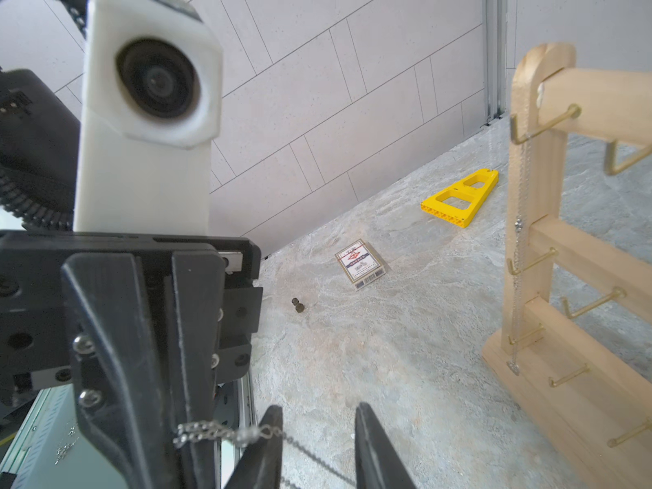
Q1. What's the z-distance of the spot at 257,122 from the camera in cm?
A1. 59.9 centimeters

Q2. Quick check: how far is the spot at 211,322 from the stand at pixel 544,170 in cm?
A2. 20.8 centimeters

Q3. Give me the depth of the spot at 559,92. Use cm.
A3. 14.1 centimeters

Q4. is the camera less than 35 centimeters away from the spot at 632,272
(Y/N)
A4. Y

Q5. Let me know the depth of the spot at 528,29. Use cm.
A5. 56.4 centimeters

